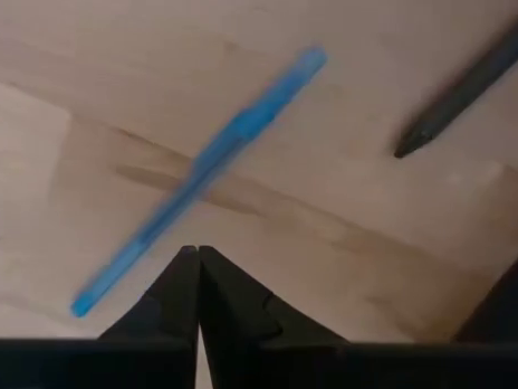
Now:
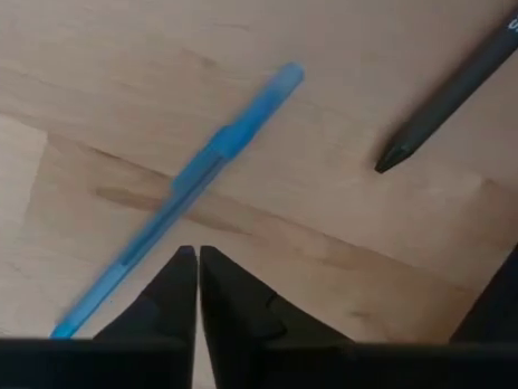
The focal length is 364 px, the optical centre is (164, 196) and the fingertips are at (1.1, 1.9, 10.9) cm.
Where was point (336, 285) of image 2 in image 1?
[349, 269]
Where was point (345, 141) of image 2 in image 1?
[365, 126]
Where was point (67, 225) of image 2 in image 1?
[88, 202]
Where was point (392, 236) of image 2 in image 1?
[407, 222]
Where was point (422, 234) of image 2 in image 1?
[438, 221]
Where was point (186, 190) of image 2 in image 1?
[203, 172]
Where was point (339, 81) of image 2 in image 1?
[361, 66]
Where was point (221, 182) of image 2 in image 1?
[240, 163]
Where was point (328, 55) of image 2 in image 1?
[351, 40]
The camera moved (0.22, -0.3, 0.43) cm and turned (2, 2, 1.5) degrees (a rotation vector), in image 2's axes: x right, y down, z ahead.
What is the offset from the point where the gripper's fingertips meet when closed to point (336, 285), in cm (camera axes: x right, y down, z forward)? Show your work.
In image 1: (349, 269)
Lens distortion: small
With the camera's turn undone = (349, 269) rotated by (-2, -2, -1.5) degrees = (337, 276)
Shift in y = 276 − 285 = -9 px, too small to triangulate
Depth ≈ 16.2 cm
Right of the camera ≈ 7.8 cm
Down from the camera ≈ 4.0 cm
From the fingertips = (right, down, depth) − fingertips = (7.8, 4.0, 16.2) − (1.1, 1.9, 10.9) = (6.7, 2.1, 5.3) cm
Between the fingers? no
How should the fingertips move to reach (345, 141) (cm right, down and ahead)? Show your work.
In image 1: (365, 126)
Lens distortion: small
With the camera's turn undone = (365, 126) rotated by (-2, -2, -1.5) degrees = (346, 135)
Shift in y = 135 − 141 = -6 px, too small to triangulate
Depth ≈ 14.1 cm
Right of the camera = (x − centre x) × depth ÷ focal length = (345 − 164) × 14.1 ÷ 364 = 7.0 cm
Down from the camera = (y − centre y) × depth ÷ focal length = (141 − 196) × 14.1 ÷ 364 = -2.1 cm
From the fingertips = (right, down, depth) − fingertips = (7.0, -2.1, 14.1) − (1.1, 1.9, 10.9) = (5.9, -4.0, 3.2) cm
Between the fingers? no
